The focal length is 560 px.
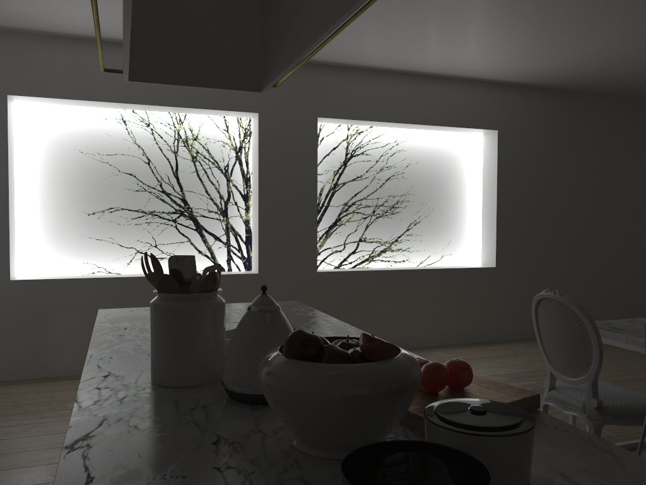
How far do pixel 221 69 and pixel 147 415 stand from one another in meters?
1.02

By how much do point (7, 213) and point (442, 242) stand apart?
146 inches

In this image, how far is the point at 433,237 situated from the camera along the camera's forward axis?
213 inches

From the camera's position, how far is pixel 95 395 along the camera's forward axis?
1192mm

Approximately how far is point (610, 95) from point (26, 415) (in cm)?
569

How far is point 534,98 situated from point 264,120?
2.63 meters

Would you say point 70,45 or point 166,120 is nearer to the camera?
point 70,45

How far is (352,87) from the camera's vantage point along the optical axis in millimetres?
4643

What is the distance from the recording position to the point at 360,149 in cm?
513

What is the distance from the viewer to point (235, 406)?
44.2 inches

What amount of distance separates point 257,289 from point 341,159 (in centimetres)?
146

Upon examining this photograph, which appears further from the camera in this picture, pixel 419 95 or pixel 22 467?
pixel 419 95

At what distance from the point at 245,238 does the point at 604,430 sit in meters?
3.01

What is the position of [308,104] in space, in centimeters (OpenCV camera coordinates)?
(-11, -111, 452)

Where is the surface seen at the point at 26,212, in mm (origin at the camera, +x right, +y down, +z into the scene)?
(-2240, -226, 4222)

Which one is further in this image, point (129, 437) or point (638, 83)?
point (638, 83)

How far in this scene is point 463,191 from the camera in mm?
5520

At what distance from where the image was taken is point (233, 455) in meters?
0.89

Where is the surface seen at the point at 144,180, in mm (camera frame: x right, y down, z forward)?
(-1439, -495, 4500)

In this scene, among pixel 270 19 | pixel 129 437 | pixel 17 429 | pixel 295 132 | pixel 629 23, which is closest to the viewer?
pixel 129 437

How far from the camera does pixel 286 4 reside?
1.42 m

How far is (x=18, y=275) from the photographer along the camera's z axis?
4.22m

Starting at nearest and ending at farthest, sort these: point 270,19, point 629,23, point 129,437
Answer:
point 129,437
point 270,19
point 629,23
